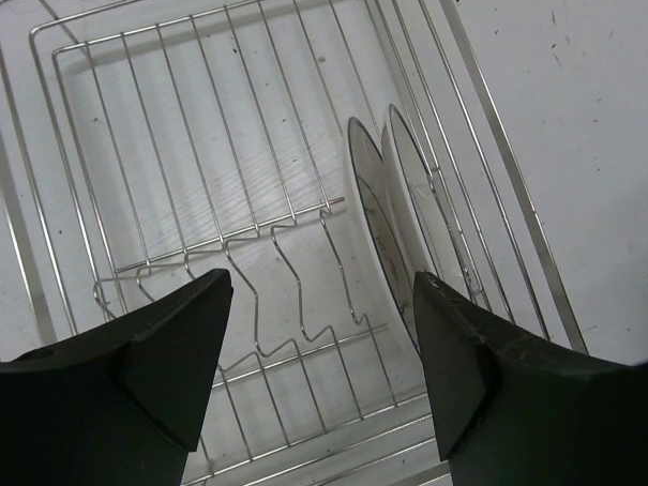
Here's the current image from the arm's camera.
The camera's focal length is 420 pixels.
### Measured only along the gripper's pointing direction, how far away from the fingertips is the dish rack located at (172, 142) in cm? Leave out the unit.
21.2

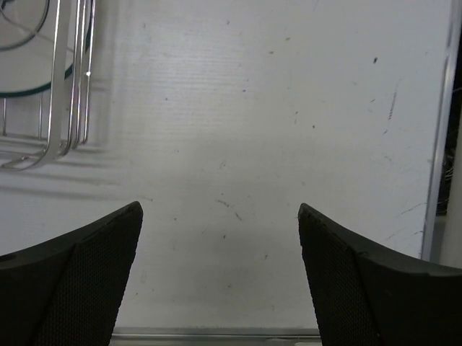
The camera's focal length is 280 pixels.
### Measured only along the gripper's pointing direction, how far away from the fingertips is the plate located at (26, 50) in cm? Leave out the unit.
17.7

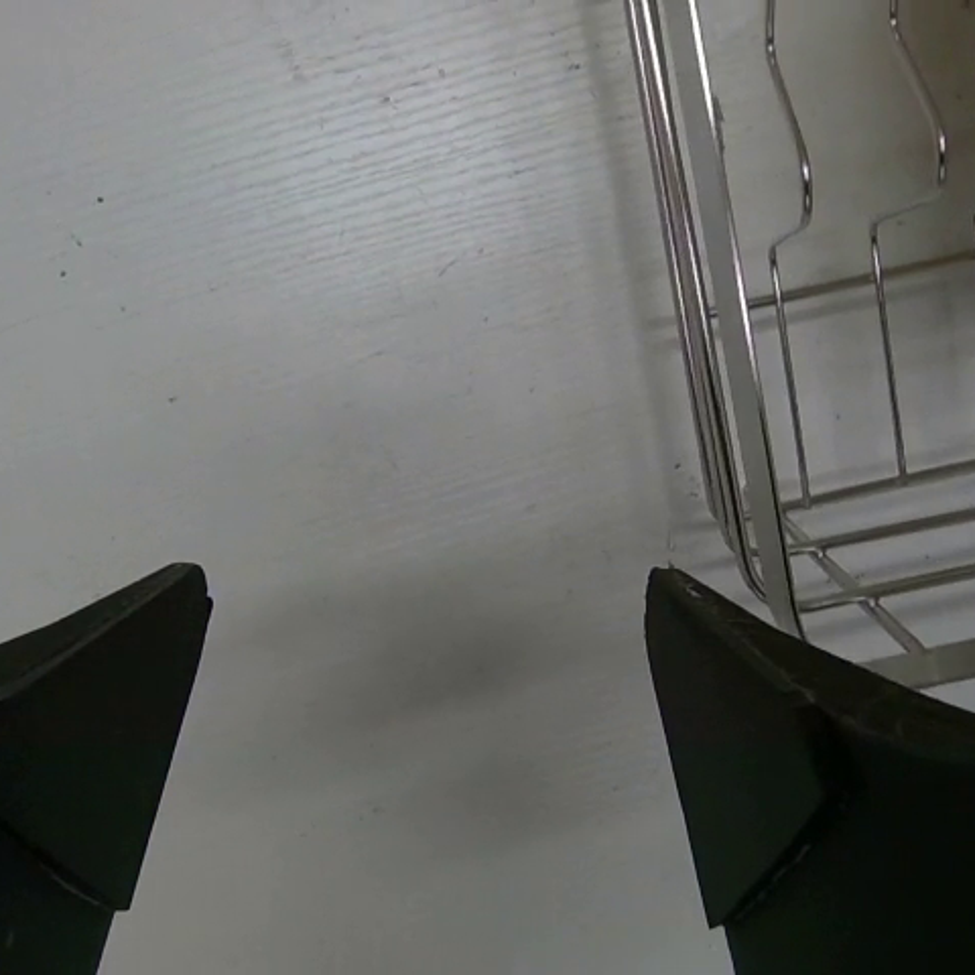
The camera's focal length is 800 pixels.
### Measured only along the gripper's pointing direction, how far away from the fingertips is the dish rack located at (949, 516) in cm? Leave out the unit.
8.3

